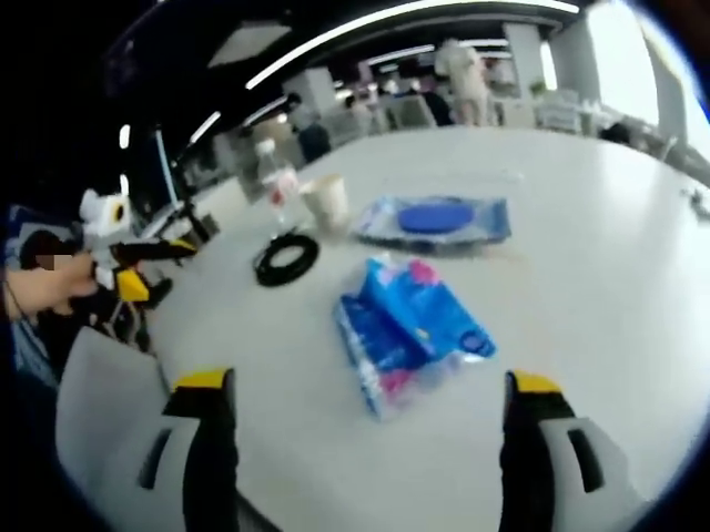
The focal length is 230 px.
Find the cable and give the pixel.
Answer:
(286,257)

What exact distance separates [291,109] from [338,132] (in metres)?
1.163

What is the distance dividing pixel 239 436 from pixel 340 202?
331mm

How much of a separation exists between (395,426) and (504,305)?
14.1cm

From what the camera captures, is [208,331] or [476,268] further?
[208,331]

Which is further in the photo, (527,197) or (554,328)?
(527,197)

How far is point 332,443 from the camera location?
0.141 metres

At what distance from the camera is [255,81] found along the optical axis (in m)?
3.520

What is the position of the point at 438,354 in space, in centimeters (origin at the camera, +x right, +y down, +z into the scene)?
(4.5, 5.3, 13.6)

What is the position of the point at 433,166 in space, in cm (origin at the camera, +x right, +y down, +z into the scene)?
(15.4, -23.8, 49.3)

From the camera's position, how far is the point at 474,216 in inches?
11.05

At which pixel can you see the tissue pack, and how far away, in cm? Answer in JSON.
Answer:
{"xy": [405, 330], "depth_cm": 16.4}

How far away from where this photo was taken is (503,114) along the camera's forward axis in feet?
6.624

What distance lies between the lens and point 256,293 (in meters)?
0.314

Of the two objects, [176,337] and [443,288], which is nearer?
[443,288]

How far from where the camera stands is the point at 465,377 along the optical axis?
0.154 m

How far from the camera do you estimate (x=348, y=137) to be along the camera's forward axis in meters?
2.603

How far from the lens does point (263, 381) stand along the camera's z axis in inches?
7.83

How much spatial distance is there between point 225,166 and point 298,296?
5454mm
